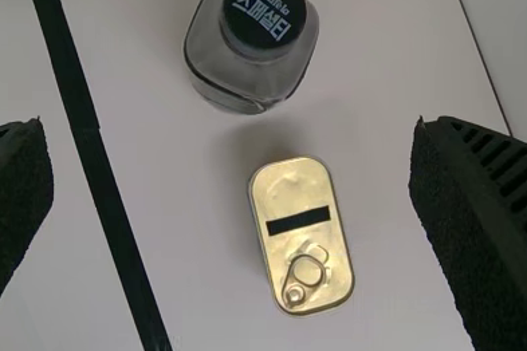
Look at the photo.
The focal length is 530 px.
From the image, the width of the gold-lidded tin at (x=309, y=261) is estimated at 2.1 in.
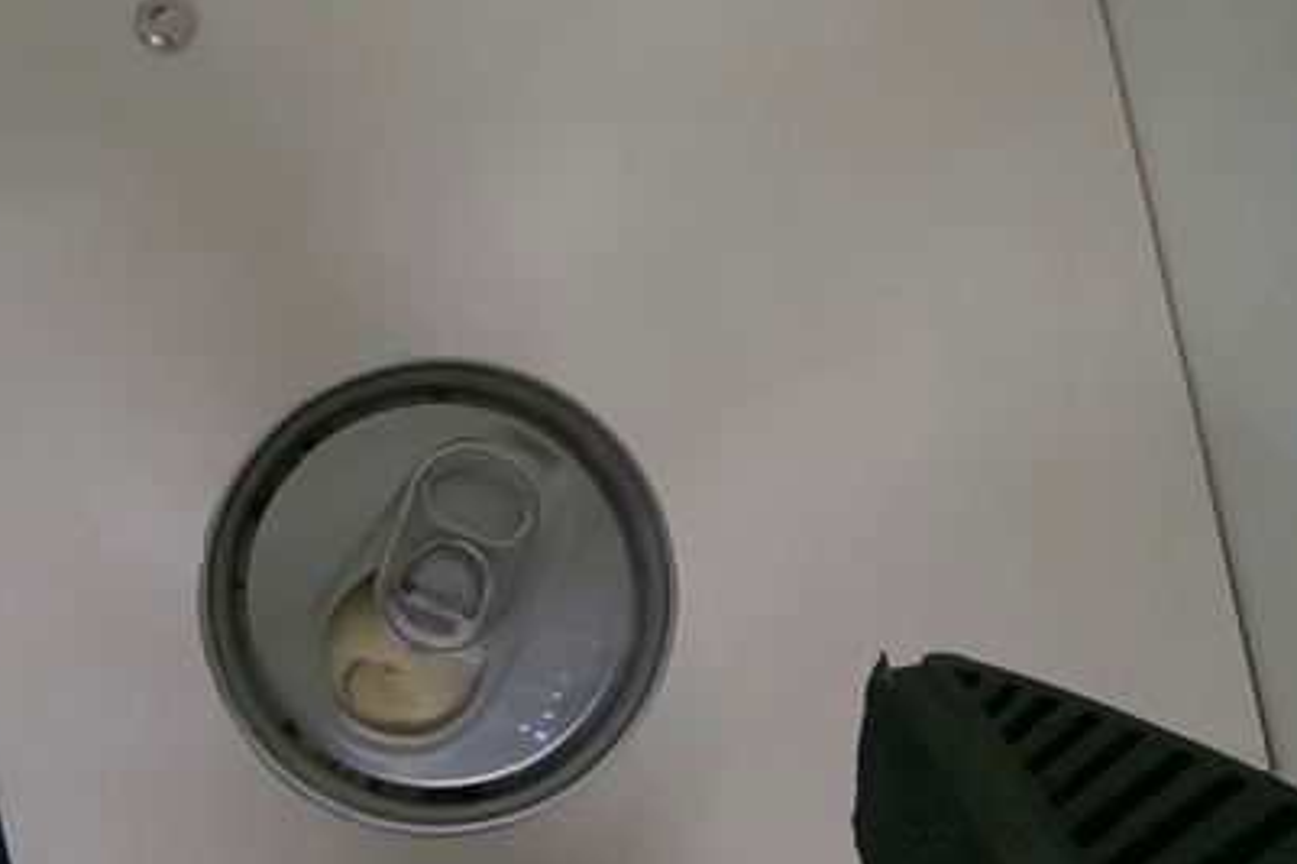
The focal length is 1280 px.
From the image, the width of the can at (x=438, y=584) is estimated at 2.1 in.
